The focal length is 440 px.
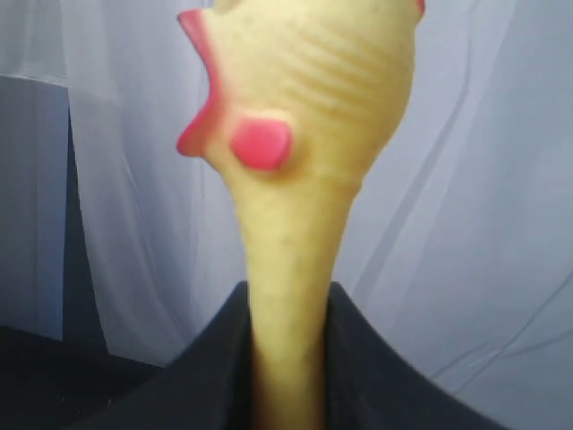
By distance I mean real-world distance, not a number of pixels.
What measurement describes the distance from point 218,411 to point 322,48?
0.205 feet

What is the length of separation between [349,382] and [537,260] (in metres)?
0.436

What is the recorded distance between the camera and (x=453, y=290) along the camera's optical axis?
0.472 m

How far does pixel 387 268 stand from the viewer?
474mm

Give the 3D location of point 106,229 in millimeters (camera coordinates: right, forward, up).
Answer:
(-245, 608, -47)

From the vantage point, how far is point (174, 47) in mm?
428

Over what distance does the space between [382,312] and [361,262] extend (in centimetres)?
7.0

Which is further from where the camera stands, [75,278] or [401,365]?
[75,278]

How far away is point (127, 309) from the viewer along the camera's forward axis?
0.697 metres

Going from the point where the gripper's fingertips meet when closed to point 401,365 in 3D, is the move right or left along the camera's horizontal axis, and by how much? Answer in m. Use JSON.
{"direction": "right", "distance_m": 0.018}

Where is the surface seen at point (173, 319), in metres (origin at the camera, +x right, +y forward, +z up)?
(-0.168, 0.663, -0.186)

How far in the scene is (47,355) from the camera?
0.783 m

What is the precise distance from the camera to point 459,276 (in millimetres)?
463

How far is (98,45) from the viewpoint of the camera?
46.8cm

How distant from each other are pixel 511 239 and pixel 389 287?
131mm

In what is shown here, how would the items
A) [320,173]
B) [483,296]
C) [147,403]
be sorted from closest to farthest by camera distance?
[147,403] < [320,173] < [483,296]

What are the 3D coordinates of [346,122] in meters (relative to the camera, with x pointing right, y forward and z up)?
(0.012, 0.086, 0.014)

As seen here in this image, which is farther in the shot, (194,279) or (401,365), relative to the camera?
(194,279)

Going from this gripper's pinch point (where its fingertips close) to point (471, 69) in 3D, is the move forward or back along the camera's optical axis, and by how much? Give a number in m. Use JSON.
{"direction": "forward", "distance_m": 0.253}

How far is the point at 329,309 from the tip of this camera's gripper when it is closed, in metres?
0.024

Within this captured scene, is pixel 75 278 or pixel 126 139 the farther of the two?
pixel 75 278

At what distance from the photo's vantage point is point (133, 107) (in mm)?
482

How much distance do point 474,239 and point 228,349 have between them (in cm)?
41.1

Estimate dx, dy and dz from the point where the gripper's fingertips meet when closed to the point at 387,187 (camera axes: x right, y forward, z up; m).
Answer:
(0.098, 0.313, 0.039)

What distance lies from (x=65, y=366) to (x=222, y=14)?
846 mm

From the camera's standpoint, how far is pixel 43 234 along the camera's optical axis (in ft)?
2.490

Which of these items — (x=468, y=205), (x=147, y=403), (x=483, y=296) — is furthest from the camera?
(x=483, y=296)
